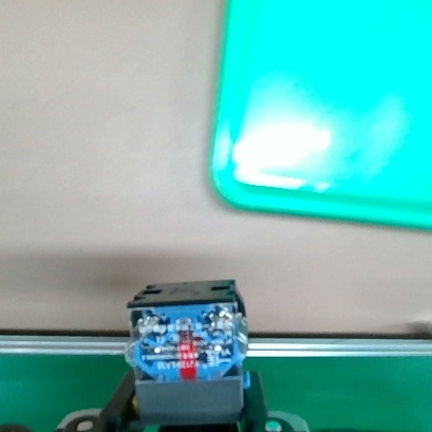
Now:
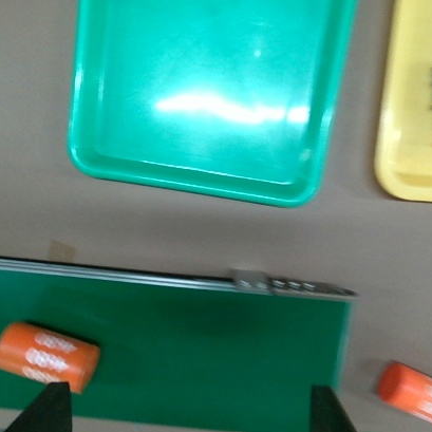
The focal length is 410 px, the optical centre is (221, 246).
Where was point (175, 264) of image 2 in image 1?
[344, 322]
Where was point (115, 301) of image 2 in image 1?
[314, 386]
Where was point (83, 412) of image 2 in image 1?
out of view
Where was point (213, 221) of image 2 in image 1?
[393, 260]
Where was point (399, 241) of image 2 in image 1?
out of view
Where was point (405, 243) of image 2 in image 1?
out of view
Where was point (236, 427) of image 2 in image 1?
out of view
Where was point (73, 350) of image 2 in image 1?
out of view
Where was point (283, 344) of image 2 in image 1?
out of view
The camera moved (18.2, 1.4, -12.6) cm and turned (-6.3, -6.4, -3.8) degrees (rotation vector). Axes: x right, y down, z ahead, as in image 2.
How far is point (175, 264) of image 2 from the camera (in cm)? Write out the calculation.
Match in image 1: (344, 322)
Lens distortion: small
Corrected for the turn = (344, 322) rotated by (6.3, 6.4, 3.8) degrees = (389, 288)
Shift in x = 389 - 175 = 214 px
Pixels from centre = 389 - 221 = 168 px
Depth = (focal length * move right - pixels from centre * move ahead) / shift = (410 * 18.2 - 168 * (-12.6)) / 214 = (7462 - (-2116.8)) / 214 = 9578.8 / 214 = 44.8 cm
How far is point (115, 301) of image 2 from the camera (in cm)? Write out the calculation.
Match in image 1: (314, 386)
Lens distortion: small
Corrected for the turn = (314, 386) rotated by (6.3, 6.4, 3.8) degrees = (352, 348)
Shift in x = 352 - 115 = 237 px
Pixels from centre = 352 - 221 = 131 px
Depth = (focal length * move right - pixels from centre * move ahead) / shift = (410 * 18.2 - 131 * (-12.6)) / 237 = (7462 - (-1650.6)) / 237 = 9112.6 / 237 = 38.4 cm
